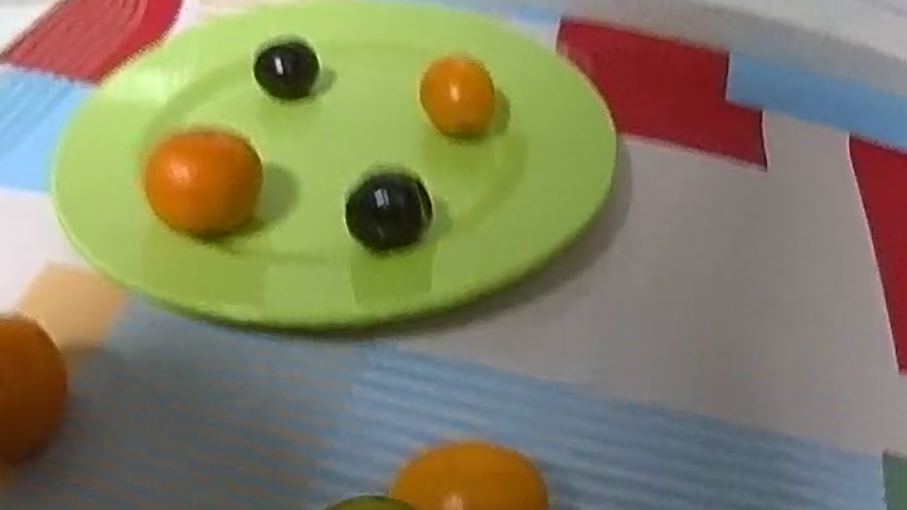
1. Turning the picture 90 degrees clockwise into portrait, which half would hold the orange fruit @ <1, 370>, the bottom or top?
top
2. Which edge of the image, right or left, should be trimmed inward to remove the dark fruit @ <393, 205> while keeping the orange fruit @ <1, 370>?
right
